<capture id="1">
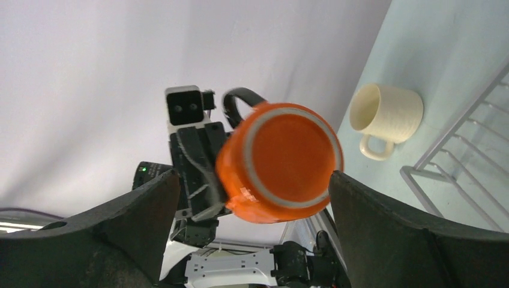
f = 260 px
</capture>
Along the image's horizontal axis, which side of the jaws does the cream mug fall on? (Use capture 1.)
Right.
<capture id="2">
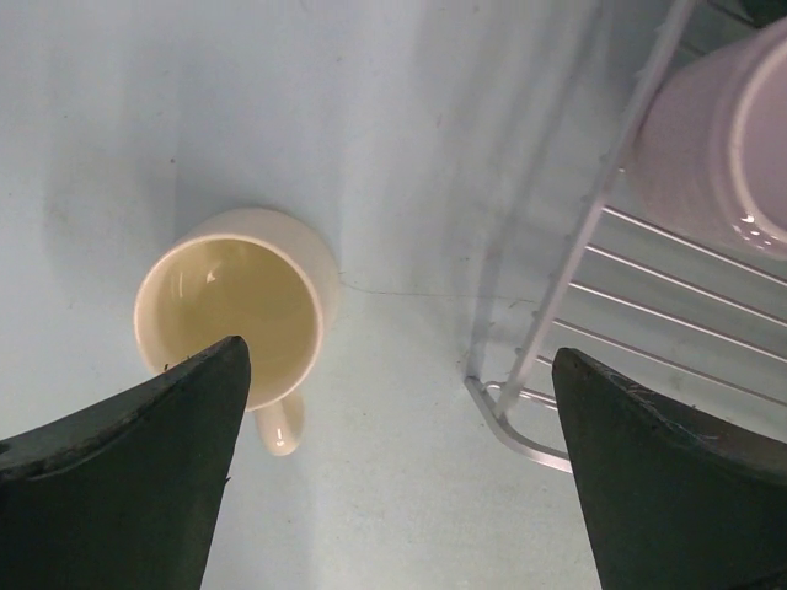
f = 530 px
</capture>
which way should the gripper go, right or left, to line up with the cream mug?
Left.
